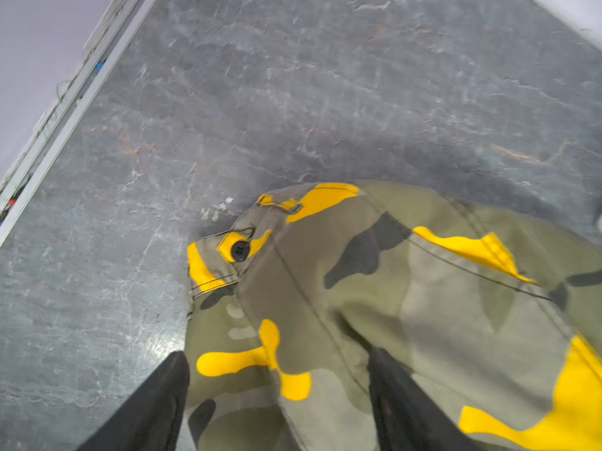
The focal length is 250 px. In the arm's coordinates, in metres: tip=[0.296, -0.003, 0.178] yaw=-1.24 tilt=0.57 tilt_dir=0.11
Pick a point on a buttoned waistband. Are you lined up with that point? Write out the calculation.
Buttoned waistband: pixel (240, 250)
Going straight down, the gripper lands at: (252, 311)
Gap right in the picture ≈ -0.007 m
Gap up in the picture ≈ 0.039 m
Picture right, in the arm's axes = (cos(yaw), sin(yaw)) = (cos(-1.24), sin(-1.24)) = (0.325, -0.946)
Picture up, in the arm's axes = (-sin(yaw), cos(yaw)) = (0.946, 0.325)
Move = gap right · picture right + gap up · picture up = -0.007 · (0.325, -0.946) + 0.039 · (0.946, 0.325) = (0.035, 0.019) m
Goal = tip + move = (0.296, -0.003) + (0.035, 0.019) = (0.331, 0.016) m
Length of the move = √(0.035² + 0.019²) = 0.040 m
Lined up (within 0.02 m)? 0.040 ≥ 0.02, so no
